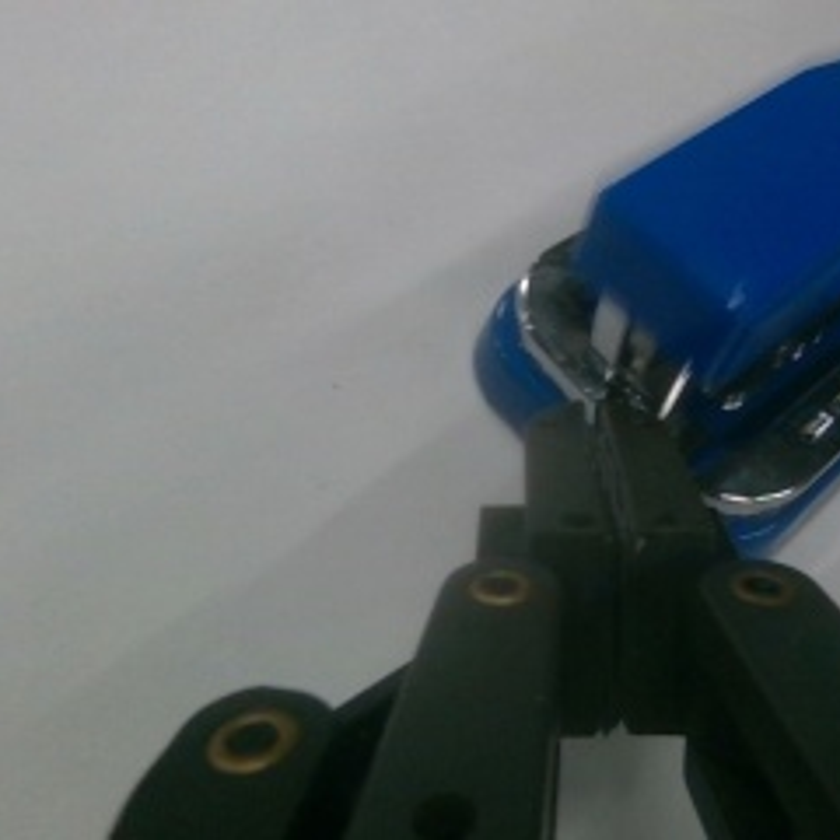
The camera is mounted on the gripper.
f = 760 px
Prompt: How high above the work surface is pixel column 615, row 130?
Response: 0.000 m

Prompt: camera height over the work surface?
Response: 0.105 m

